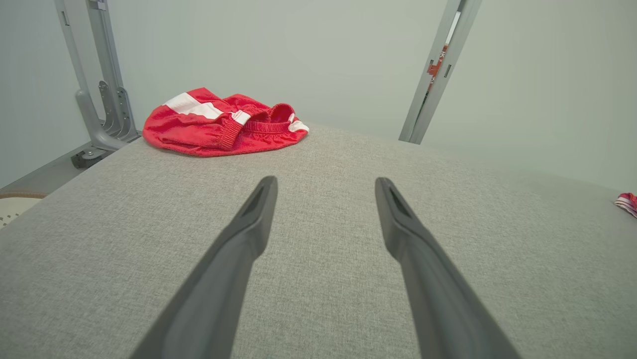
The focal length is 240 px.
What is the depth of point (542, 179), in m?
0.436
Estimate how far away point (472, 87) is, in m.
0.688
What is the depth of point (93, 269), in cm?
18.3
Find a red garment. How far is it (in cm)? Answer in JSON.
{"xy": [206, 126], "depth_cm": 34.2}
